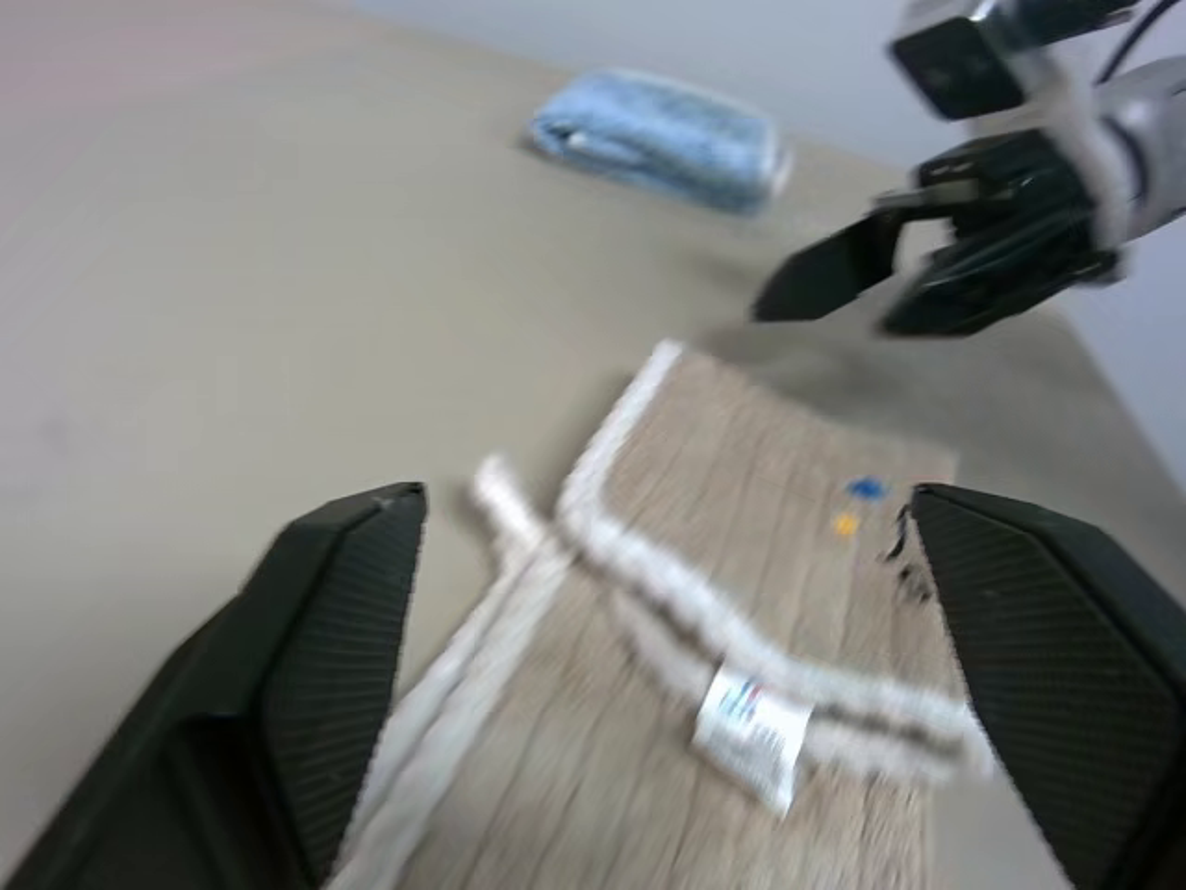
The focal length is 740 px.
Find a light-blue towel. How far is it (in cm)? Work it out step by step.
Location: (636, 128)
Edges: (549, 102), (787, 172)
Apparent size = √((787 - 549)² + (172 - 102)²) = 248 px
Physical size ≈ 16.2 cm
Depth = focal length × physical size / apparent size = 740 × 16.2 / 248 = 48.3 cm
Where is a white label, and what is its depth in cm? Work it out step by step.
Location: (751, 731)
Edges: (699, 715), (794, 762)
Apparent size = √((794 - 699)² + (762 - 715)²) = 106 px
Physical size ≈ 2.4 cm
Depth = focal length × physical size / apparent size = 740 × 2.4 / 106 = 16.8 cm
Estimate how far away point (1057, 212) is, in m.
0.245
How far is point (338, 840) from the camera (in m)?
0.071
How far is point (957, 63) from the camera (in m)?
0.244
